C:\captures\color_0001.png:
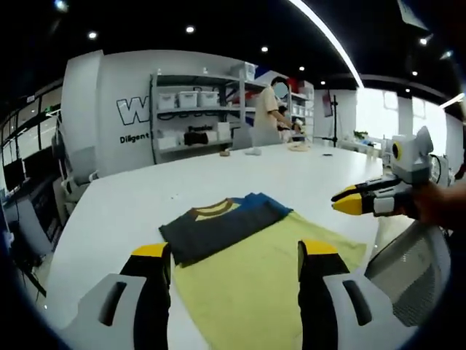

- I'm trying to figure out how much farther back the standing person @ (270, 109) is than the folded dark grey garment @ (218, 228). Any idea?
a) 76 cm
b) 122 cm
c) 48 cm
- b) 122 cm
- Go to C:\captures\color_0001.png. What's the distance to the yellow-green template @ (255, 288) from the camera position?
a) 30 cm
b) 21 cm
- b) 21 cm
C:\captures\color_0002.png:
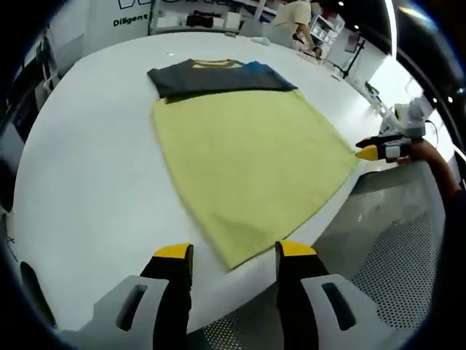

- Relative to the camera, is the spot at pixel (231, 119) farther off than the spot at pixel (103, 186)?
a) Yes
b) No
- a) Yes
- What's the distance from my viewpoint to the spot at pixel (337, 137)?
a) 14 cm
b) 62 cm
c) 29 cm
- c) 29 cm
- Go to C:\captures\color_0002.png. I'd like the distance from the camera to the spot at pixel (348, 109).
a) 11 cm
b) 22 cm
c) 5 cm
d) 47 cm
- d) 47 cm
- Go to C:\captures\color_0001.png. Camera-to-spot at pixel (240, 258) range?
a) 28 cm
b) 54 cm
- a) 28 cm
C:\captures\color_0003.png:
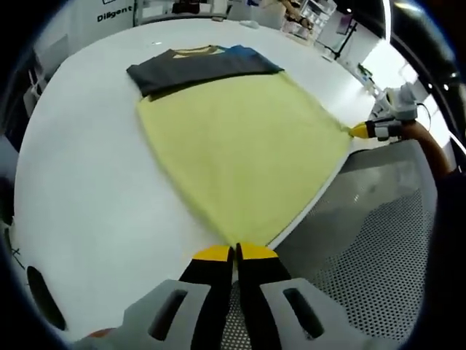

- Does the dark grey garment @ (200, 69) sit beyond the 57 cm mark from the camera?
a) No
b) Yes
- a) No
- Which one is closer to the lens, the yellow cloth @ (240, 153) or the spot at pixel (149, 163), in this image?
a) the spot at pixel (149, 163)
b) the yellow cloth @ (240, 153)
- a) the spot at pixel (149, 163)
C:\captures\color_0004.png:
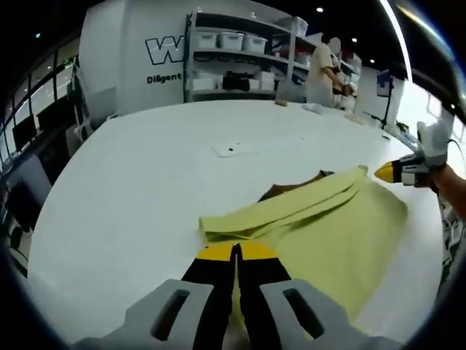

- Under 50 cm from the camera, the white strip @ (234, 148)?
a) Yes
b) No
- a) Yes
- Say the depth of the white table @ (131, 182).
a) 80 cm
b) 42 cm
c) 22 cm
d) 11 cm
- c) 22 cm
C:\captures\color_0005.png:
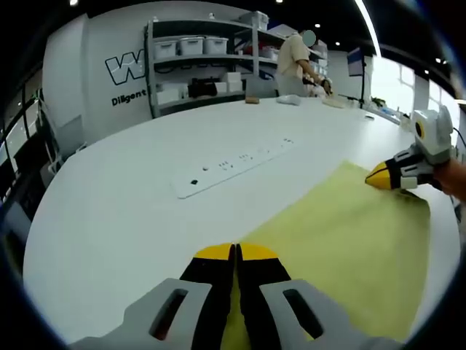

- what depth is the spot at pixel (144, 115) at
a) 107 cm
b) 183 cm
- b) 183 cm
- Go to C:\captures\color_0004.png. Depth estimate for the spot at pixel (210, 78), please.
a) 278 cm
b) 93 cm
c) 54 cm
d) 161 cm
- d) 161 cm
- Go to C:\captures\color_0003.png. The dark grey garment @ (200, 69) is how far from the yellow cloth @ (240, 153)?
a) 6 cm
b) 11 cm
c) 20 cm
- c) 20 cm
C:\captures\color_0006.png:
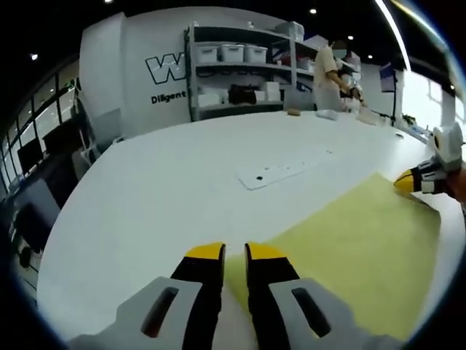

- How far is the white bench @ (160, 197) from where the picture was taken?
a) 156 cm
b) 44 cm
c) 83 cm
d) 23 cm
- d) 23 cm
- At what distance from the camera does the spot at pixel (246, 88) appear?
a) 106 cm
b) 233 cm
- b) 233 cm
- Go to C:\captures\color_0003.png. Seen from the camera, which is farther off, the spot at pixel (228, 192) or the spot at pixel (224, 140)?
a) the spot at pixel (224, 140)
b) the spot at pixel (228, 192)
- a) the spot at pixel (224, 140)
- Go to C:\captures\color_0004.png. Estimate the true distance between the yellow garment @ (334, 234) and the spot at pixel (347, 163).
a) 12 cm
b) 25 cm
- b) 25 cm
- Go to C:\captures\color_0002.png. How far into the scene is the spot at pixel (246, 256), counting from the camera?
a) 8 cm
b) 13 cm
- b) 13 cm
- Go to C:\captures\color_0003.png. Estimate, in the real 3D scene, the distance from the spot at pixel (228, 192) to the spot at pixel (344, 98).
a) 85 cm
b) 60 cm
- b) 60 cm
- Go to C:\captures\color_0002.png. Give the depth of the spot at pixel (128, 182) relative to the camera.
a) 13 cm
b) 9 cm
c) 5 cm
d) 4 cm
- a) 13 cm
